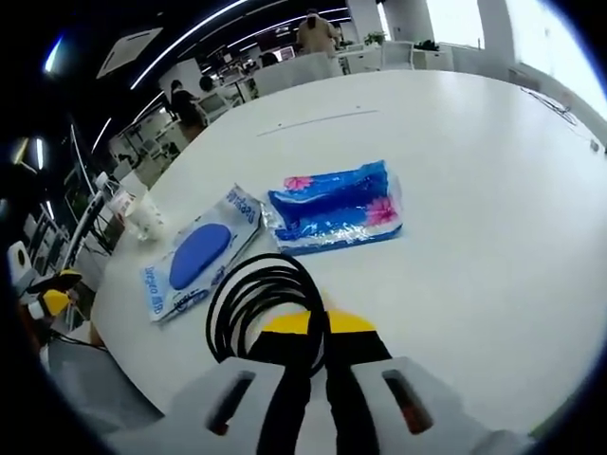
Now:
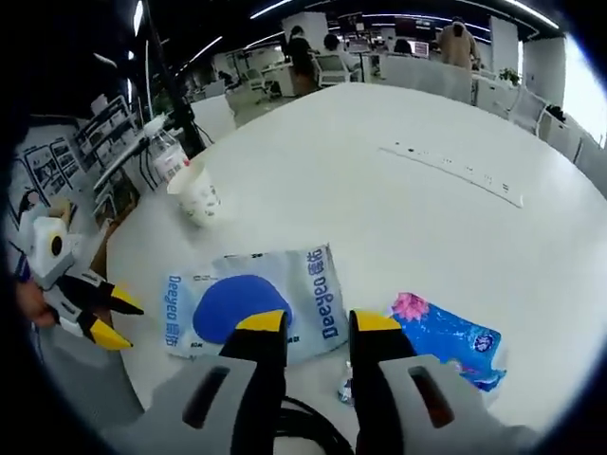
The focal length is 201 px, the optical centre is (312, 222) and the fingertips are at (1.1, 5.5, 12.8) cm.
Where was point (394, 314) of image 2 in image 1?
[287, 189]
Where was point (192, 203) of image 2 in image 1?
[144, 216]
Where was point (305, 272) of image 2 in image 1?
[228, 204]
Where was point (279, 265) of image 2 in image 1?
[212, 214]
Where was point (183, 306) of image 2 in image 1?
[160, 280]
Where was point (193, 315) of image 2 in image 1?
[169, 279]
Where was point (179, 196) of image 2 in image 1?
[134, 214]
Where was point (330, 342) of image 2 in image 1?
[253, 222]
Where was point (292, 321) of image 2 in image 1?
[231, 232]
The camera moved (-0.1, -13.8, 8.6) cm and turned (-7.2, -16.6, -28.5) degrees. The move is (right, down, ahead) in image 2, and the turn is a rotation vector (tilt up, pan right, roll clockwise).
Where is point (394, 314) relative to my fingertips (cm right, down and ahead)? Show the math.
Match in image 1: (287, 189)
Lens distortion: too large to triangulate
Estimated depth ≈ 14.8 cm
Right of the camera ≈ 7.0 cm
Down from the camera ≈ 7.8 cm
Offset = (right, down, depth) − fingertips = (7.0, 7.8, 14.8) − (1.1, 5.5, 12.8) = (5.9, 2.3, 2.0) cm
Between the fingers? no
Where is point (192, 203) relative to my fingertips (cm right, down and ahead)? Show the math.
Match in image 1: (144, 216)
Lens distortion: too large to triangulate
Estimated depth ≈ 23.1 cm
Right of the camera ≈ -15.9 cm
Down from the camera ≈ -2.5 cm
Offset = (right, down, depth) − fingertips = (-15.9, -2.5, 23.1) − (1.1, 5.5, 12.8) = (-17.0, -8.0, 10.3) cm
Between the fingers? no
